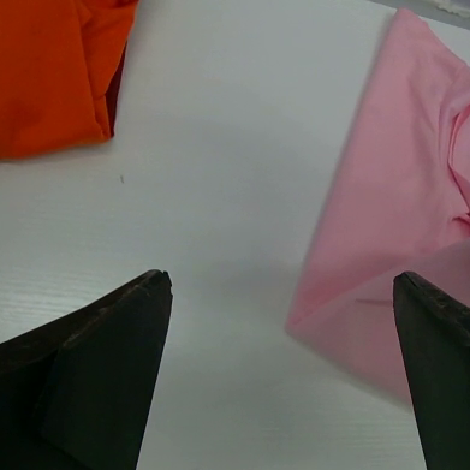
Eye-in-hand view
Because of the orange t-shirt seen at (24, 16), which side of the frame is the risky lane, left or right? left
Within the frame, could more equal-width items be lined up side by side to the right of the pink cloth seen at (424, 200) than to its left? no
